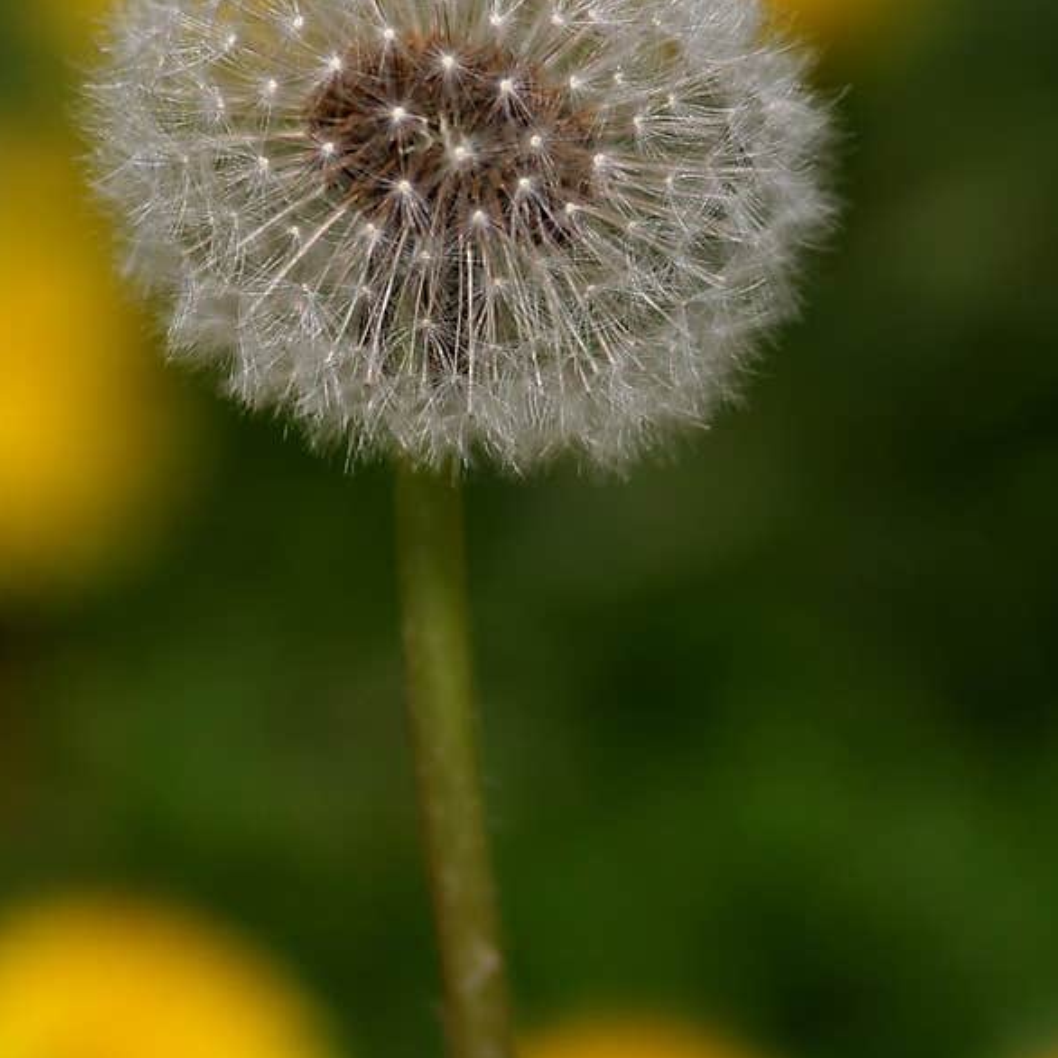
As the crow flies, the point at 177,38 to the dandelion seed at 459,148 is 1 inch.
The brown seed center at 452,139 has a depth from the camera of 10 inches.
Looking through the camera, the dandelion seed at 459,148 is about 10 inches away.
